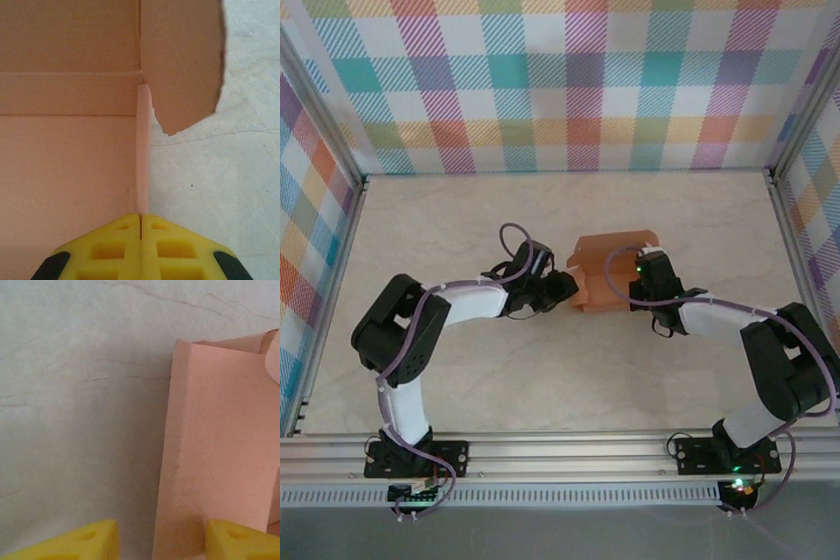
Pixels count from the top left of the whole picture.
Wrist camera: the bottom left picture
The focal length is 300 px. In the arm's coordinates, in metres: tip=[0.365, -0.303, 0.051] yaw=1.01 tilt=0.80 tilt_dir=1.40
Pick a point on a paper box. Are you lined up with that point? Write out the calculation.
Paper box: at (224, 459)
Spot straight below the gripper: (161, 534)
Offset right in the picture ≈ 0.023 m
Offset up in the picture ≈ 0.022 m
Picture right, in the arm's axes = (cos(yaw), sin(yaw)) = (cos(1.01), sin(1.01)) = (0.532, 0.847)
Picture up, in the arm's axes = (-sin(yaw), cos(yaw)) = (-0.847, 0.532)
Move = offset right * picture right + offset up * picture up = 0.023 * (0.532, 0.847) + 0.022 * (-0.847, 0.532) = (-0.006, 0.031) m
Goal = tip + move = (0.365, -0.303) + (-0.006, 0.031) = (0.359, -0.272) m
Distance to move = sqrt((-0.006)^2 + 0.031^2) = 0.032 m
Lined up (within 0.02 m)? 0.032 >= 0.02, so no
